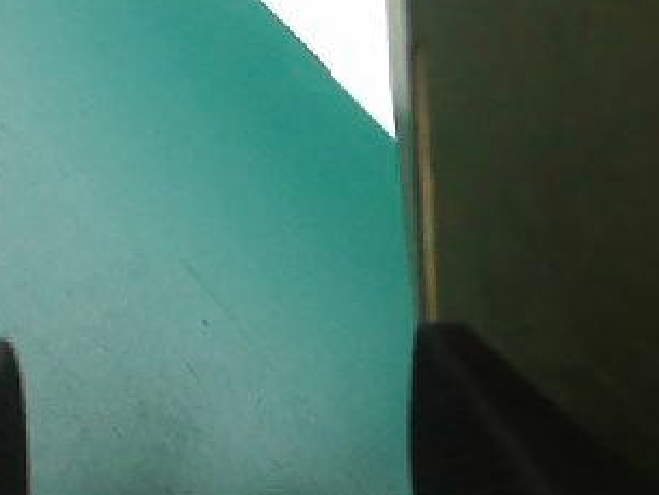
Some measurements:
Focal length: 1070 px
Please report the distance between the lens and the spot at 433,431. 0.114 metres.
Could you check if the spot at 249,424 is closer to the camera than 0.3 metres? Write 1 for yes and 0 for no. 0
